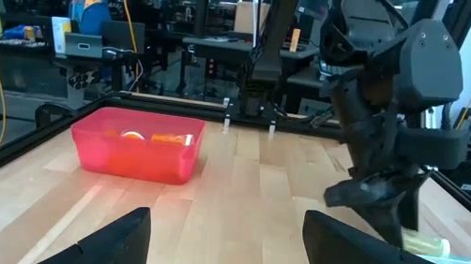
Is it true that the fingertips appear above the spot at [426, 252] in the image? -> Yes.
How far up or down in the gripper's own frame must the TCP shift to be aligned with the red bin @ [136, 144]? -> The gripper should go 5.2cm down.
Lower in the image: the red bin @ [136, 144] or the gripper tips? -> In the image, the gripper tips appear lower than the red bin @ [136, 144].
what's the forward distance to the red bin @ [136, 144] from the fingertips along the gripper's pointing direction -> 30.6cm or so.
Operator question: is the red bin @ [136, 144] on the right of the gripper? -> no
